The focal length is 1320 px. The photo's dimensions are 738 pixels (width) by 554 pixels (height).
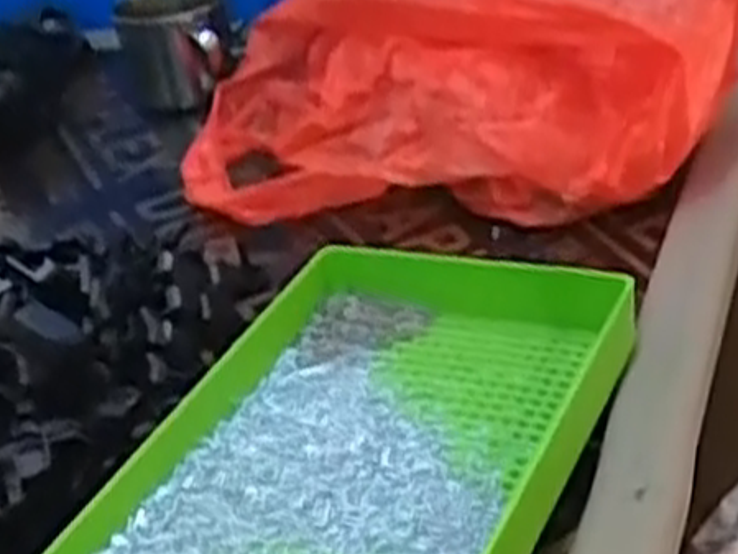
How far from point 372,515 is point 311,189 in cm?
24.9

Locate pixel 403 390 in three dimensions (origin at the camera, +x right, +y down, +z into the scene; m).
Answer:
(0.014, 0.046, 0.531)

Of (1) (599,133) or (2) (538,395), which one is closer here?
(2) (538,395)

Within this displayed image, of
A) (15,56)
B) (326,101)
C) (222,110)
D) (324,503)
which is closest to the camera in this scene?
(324,503)

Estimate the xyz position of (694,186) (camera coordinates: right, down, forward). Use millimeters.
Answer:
(164, -46, 652)

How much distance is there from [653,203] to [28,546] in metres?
0.329

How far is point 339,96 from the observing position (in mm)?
715

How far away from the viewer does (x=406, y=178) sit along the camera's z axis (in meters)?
0.665

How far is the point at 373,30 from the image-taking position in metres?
0.729

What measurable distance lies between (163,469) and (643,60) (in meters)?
0.286

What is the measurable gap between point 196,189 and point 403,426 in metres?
0.252

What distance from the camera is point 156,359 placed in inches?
22.63

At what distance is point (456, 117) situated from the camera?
0.648 m

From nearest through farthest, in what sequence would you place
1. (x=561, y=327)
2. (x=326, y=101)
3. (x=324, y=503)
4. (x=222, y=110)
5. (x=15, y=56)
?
(x=324, y=503), (x=561, y=327), (x=326, y=101), (x=222, y=110), (x=15, y=56)

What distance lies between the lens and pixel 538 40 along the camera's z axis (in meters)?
0.665

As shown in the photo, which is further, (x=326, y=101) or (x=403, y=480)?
(x=326, y=101)

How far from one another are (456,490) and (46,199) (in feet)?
1.358

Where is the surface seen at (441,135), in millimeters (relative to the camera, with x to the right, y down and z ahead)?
(36, -70, 653)

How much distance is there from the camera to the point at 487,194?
0.652 meters

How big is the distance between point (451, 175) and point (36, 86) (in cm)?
34.6

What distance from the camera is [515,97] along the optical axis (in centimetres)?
64.9

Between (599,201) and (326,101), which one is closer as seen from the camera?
(599,201)

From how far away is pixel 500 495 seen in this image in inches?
18.67
